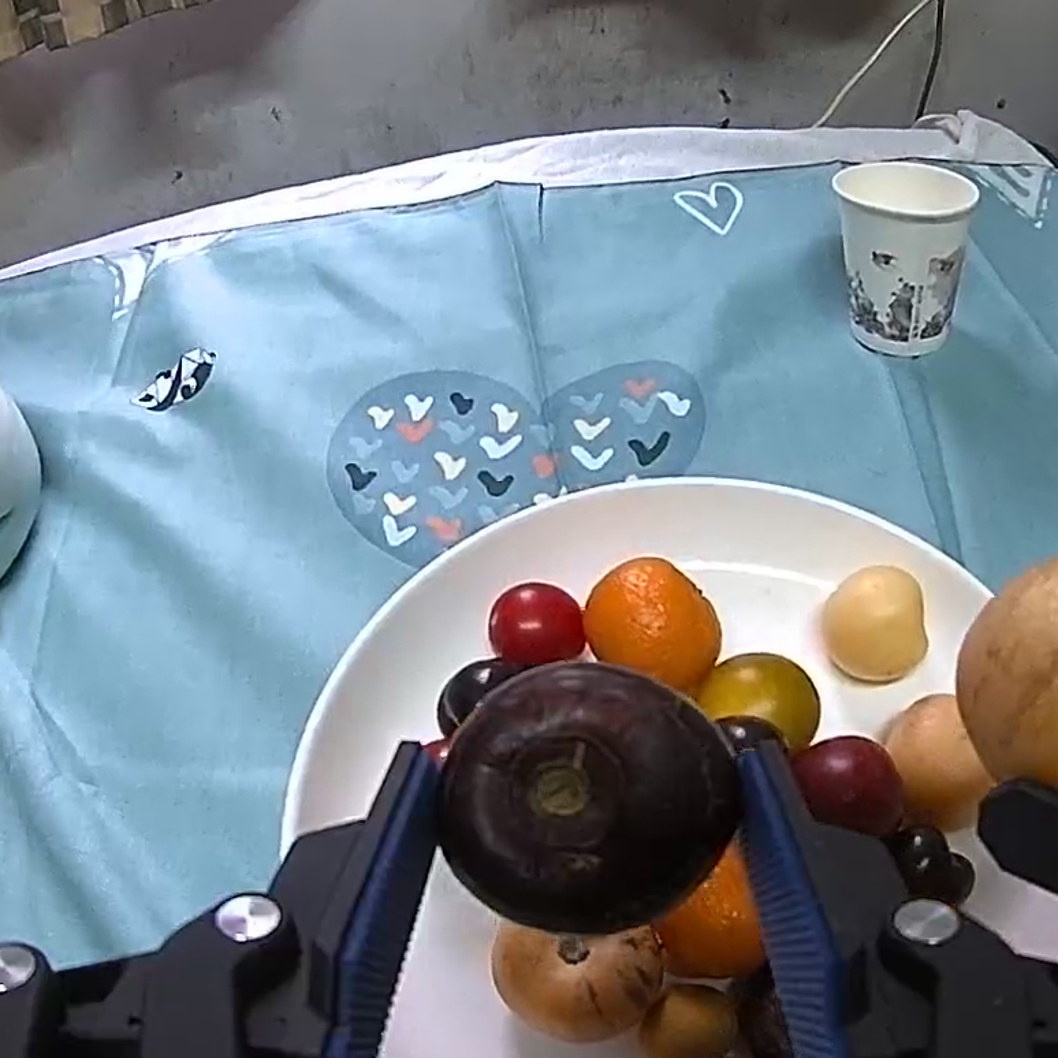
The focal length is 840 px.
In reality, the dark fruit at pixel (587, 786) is 0.042 m wide.
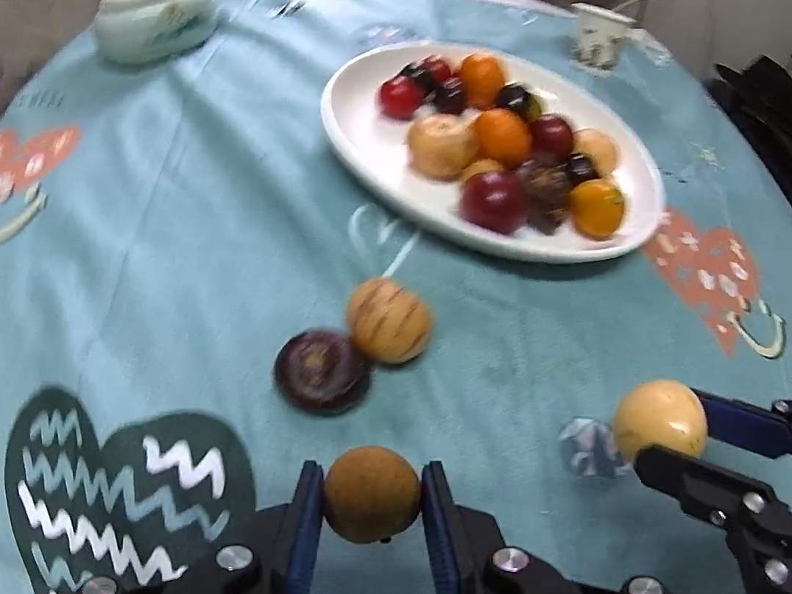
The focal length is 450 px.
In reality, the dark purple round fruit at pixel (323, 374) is 0.038 m wide.
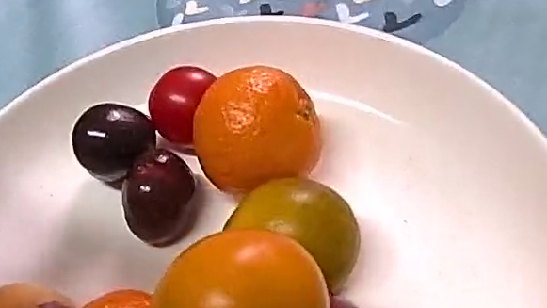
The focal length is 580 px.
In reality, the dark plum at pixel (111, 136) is 0.029 m wide.
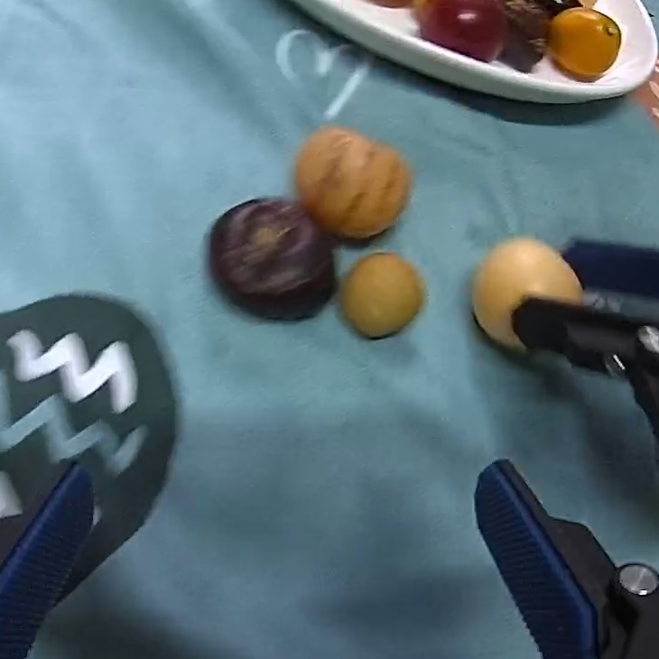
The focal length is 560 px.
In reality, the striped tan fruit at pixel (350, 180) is 0.039 m wide.
